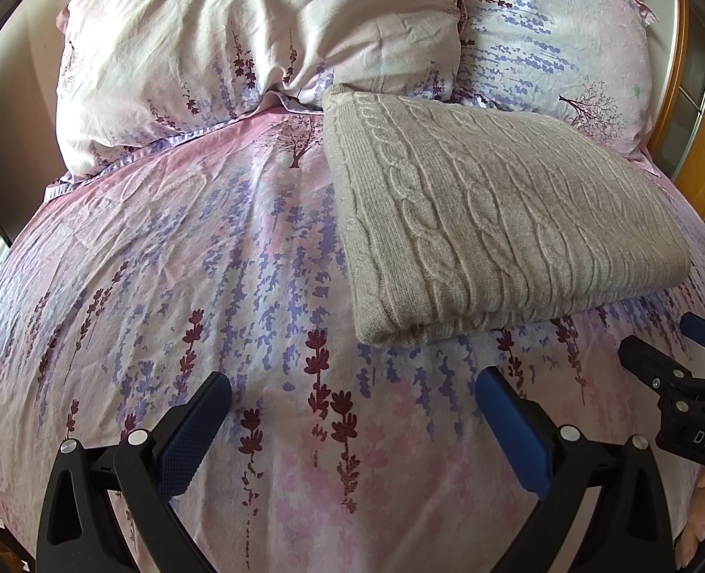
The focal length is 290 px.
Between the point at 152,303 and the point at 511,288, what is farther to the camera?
the point at 152,303

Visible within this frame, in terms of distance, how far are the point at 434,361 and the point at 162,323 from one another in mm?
137

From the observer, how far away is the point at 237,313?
0.440 feet

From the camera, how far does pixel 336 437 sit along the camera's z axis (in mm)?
94

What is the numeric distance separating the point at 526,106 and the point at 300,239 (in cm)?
33.5

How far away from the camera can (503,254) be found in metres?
0.104

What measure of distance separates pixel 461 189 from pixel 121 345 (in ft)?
0.621

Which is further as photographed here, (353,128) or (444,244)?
(353,128)

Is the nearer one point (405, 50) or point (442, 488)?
point (442, 488)

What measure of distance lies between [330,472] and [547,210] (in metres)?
0.142

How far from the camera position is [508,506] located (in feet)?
0.242

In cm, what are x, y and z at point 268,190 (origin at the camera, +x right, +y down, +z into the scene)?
(-5.7, -6.6, 18.8)

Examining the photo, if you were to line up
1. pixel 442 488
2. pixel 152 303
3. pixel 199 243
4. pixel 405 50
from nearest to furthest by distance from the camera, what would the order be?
pixel 442 488, pixel 152 303, pixel 199 243, pixel 405 50

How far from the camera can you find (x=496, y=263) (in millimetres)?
103

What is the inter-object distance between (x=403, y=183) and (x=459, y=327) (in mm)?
64

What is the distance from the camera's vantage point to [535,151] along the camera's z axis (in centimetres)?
14.1

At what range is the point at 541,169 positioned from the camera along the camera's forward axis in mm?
125

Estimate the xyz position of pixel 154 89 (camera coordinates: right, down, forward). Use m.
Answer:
(-0.200, -0.200, 0.195)

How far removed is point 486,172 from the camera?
4.66 inches

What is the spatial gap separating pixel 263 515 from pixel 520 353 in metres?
0.127

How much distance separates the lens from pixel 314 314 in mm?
127

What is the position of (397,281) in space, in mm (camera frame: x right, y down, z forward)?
(16, -2, 102)

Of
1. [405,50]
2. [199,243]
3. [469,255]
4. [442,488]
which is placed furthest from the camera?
[405,50]
